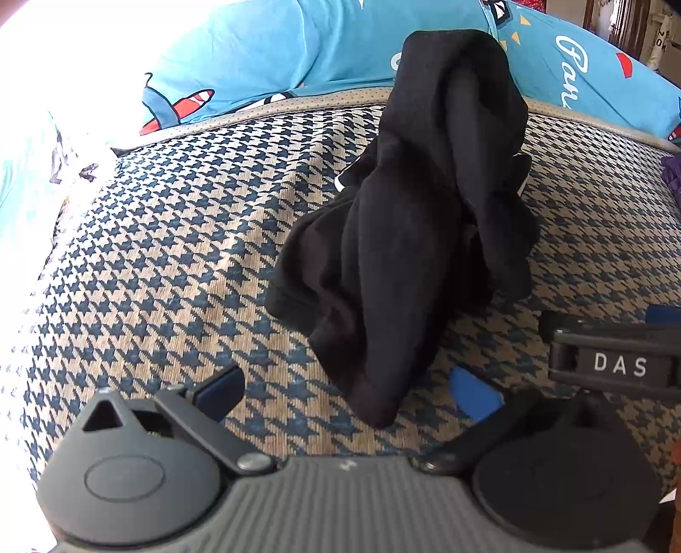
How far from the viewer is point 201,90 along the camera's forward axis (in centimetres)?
35.1

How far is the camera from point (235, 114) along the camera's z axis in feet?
1.148

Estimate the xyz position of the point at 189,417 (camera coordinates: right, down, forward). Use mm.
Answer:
(-43, 33, 74)

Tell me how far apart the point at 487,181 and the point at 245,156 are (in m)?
0.267

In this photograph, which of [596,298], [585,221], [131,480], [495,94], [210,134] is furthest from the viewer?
[210,134]

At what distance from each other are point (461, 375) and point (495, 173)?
0.321 feet

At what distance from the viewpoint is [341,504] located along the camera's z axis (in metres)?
0.048

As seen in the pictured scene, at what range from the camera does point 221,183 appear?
0.948ft

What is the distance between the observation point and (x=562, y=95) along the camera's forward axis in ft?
1.194

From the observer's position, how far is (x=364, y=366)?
0.170 meters

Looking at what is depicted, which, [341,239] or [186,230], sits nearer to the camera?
[341,239]

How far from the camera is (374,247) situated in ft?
0.557

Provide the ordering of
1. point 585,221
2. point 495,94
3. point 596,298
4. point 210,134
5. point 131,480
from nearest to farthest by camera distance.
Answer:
1. point 131,480
2. point 495,94
3. point 596,298
4. point 585,221
5. point 210,134

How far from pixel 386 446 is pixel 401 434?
0.036ft

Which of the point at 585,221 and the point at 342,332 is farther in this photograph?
the point at 585,221

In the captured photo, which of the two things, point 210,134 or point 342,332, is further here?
point 210,134

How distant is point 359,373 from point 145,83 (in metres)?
0.489

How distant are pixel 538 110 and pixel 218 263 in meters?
0.490

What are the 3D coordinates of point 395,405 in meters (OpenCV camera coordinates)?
(0.026, 0.059, 0.160)

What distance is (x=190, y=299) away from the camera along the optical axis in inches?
8.76

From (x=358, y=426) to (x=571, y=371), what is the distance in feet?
0.388

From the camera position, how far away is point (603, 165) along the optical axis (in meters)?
0.309

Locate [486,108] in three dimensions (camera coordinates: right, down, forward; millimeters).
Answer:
(71, -95, 132)
